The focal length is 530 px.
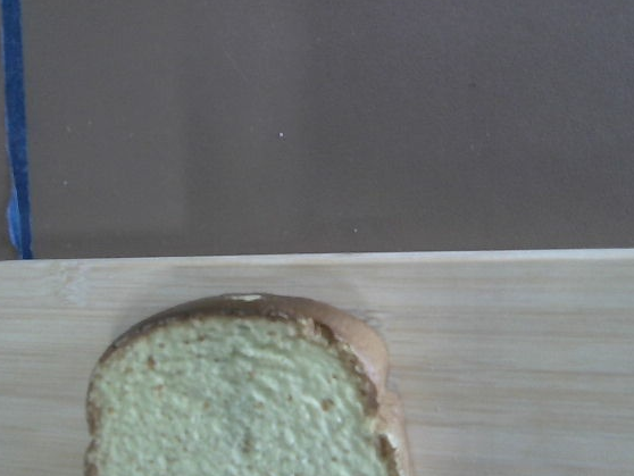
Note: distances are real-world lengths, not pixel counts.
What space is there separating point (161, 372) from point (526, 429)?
0.388 feet

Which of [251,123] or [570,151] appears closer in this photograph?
[570,151]

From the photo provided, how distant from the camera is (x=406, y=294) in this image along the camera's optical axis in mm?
173

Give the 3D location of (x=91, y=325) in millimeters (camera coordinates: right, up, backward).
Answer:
(-86, -33, -200)

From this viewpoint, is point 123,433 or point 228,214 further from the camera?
point 228,214

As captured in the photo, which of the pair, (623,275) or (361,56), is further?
(361,56)

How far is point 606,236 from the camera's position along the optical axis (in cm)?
17.0

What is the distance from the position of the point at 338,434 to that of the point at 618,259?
0.325 ft

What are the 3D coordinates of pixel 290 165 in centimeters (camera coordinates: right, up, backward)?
(-1.0, 2.7, -19.3)

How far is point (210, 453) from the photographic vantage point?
0.17m

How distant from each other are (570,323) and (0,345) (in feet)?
0.69

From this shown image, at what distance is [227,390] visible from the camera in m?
0.17

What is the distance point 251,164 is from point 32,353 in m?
0.12

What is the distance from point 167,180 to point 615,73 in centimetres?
16.1

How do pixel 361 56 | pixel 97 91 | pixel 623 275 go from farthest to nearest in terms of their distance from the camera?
pixel 97 91
pixel 361 56
pixel 623 275

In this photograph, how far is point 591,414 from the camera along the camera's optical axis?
0.16 m

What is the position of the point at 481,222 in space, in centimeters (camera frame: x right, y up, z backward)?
(5.6, 0.5, -17.9)

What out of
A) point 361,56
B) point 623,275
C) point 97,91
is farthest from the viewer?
point 97,91

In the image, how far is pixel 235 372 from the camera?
16.5 centimetres

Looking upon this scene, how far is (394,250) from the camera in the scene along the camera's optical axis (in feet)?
0.61

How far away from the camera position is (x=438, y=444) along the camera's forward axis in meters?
0.17

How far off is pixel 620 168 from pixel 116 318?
0.599 ft

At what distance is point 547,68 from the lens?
17.0 centimetres
